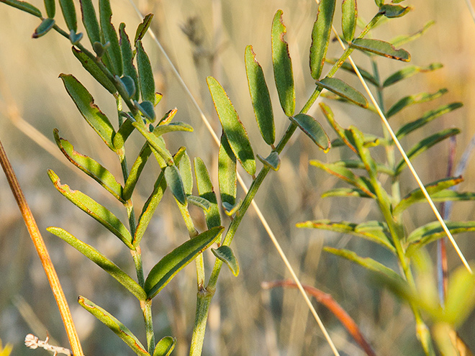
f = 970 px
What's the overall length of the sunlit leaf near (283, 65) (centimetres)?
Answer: 2.5 centimetres.
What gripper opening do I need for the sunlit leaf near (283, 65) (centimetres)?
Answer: 0.4 centimetres.
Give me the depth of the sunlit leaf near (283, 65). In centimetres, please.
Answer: 22.6 centimetres.
